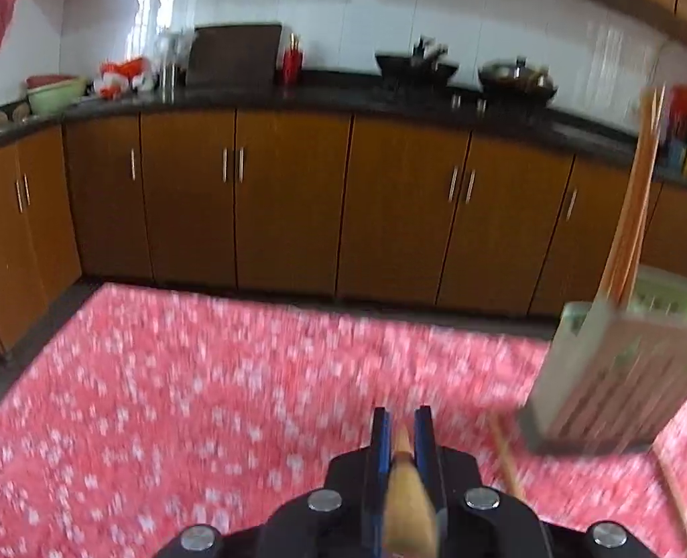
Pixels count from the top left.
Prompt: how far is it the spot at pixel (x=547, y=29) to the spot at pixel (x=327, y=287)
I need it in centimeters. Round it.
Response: 152 cm

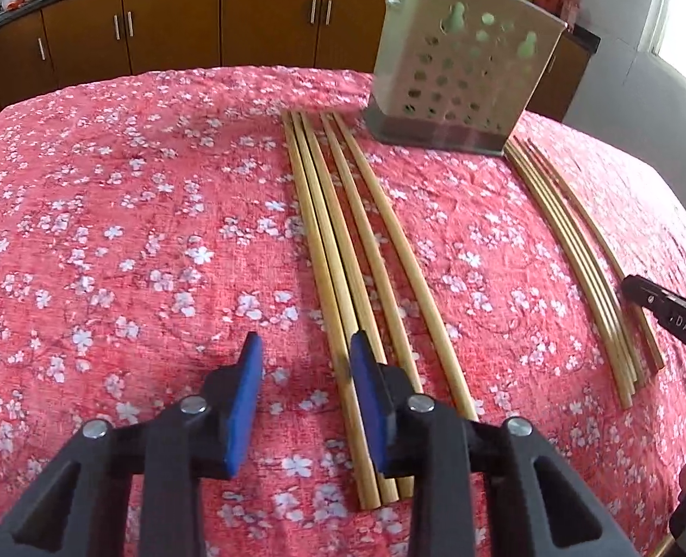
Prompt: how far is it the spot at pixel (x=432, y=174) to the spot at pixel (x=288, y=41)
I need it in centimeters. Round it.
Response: 119 cm

